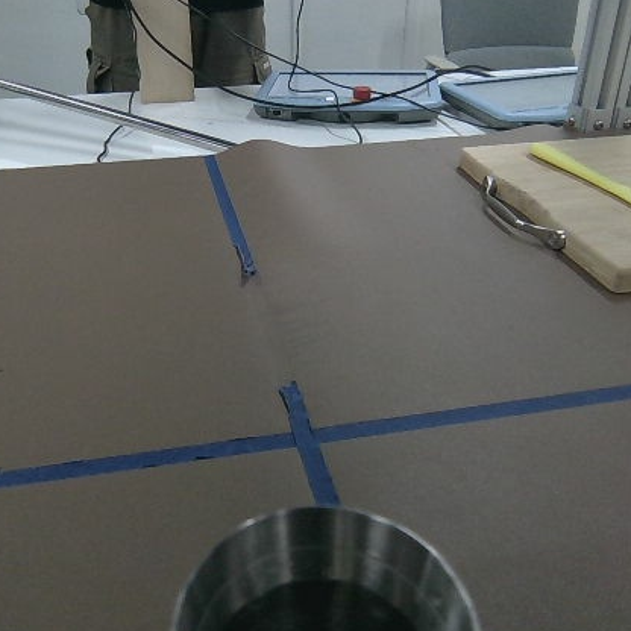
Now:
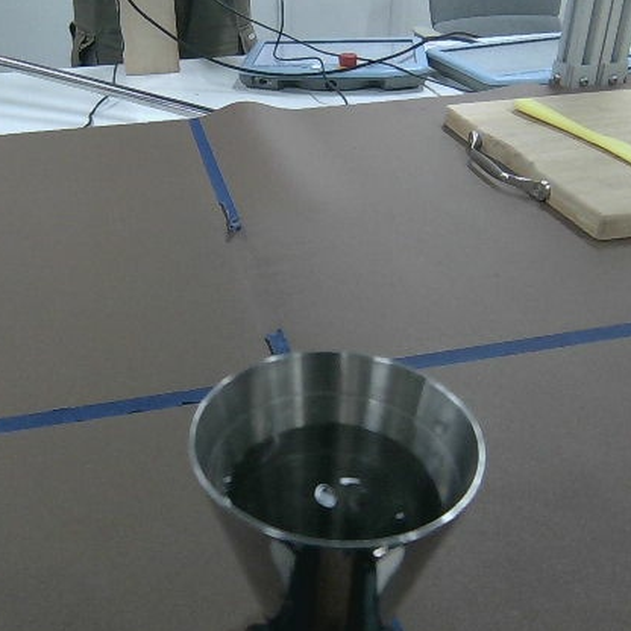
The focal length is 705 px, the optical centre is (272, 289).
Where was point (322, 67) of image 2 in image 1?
[336, 100]
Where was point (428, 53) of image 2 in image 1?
[442, 87]
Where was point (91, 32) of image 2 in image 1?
[108, 59]
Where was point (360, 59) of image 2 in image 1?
[373, 93]
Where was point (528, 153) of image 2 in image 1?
[543, 201]
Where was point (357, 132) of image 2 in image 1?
[371, 173]
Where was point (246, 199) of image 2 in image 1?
[261, 241]
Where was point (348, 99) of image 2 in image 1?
[361, 133]
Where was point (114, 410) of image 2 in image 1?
[127, 464]
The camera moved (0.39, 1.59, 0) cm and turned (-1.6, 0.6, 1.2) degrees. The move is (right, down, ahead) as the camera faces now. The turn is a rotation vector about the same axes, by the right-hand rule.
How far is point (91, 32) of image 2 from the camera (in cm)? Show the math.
Match in image 1: (108, 59)
Lens distortion: small
Corrected for the turn = (108, 59) rotated by (1.6, -0.6, -1.2) degrees = (94, 40)
Disparity in y = 40 - 32 = 8 px, too small to triangulate
Estimated depth ~ 148.6 cm
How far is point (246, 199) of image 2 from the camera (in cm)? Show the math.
Match in image 1: (261, 241)
Lens distortion: small
Corrected for the turn = (261, 241) rotated by (1.6, -0.6, -1.2) degrees = (252, 221)
Disparity in y = 221 - 199 = 22 px
Pixels from centre = 221 - 289 = -68 px
Depth = (focal length * move down - pixels from centre * move ahead) / disparity = (705 * 1.59 - (-68) * 0) / 22 = (1120.95 - 0) / 22 = 1120.95 / 22 = 51.0 cm
